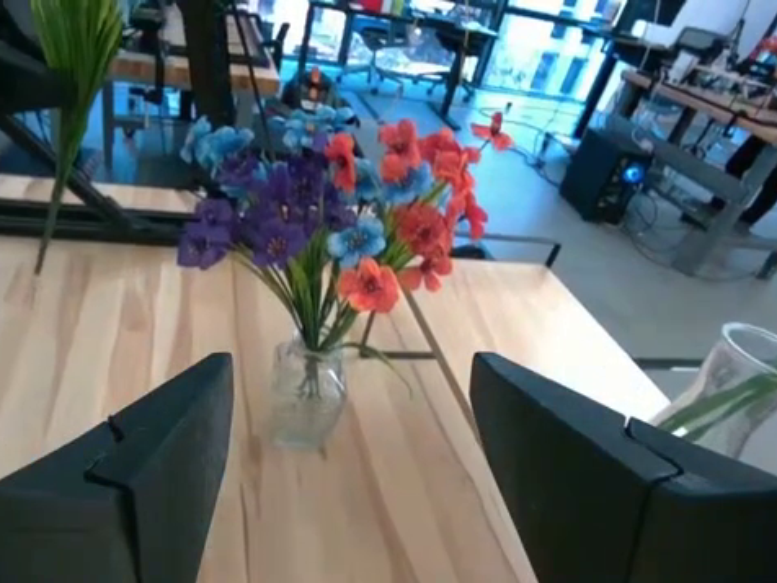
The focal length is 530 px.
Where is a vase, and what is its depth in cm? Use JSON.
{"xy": [309, 386], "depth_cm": 47.1}
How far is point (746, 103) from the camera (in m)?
3.071
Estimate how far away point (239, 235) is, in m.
0.335
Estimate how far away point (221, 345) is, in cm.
62.4
